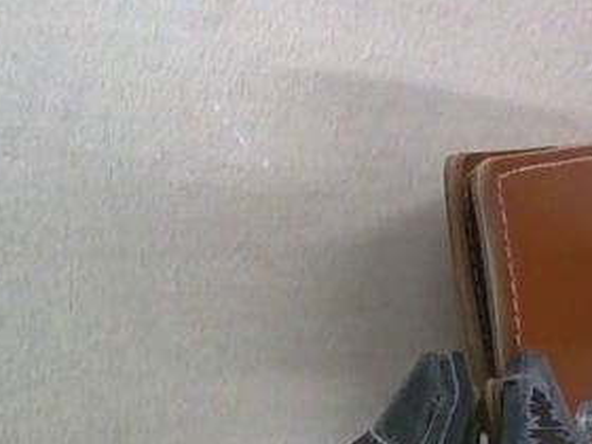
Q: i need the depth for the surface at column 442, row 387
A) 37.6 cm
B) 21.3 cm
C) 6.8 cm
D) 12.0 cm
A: D
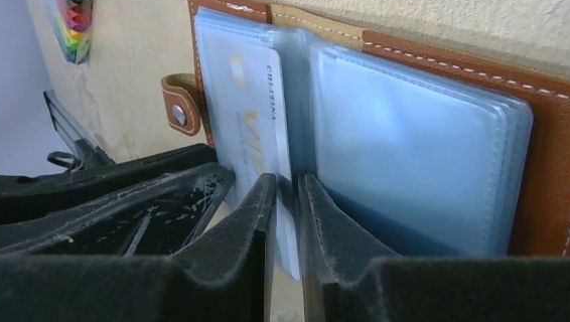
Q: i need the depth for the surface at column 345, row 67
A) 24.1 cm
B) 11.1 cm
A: B
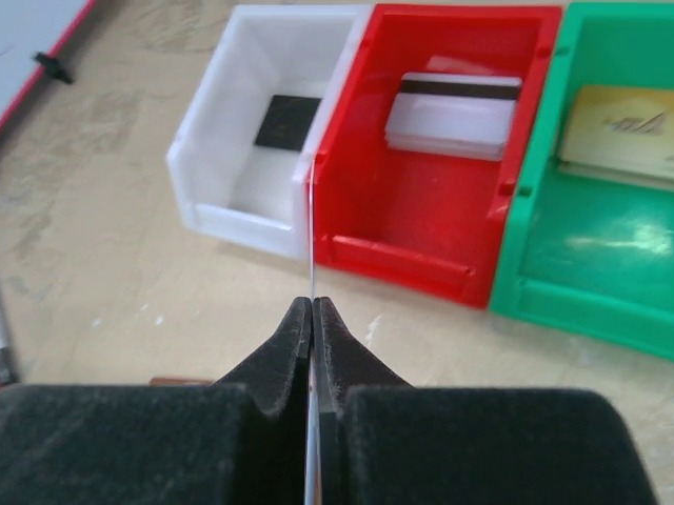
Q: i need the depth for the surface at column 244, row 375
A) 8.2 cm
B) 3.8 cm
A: A
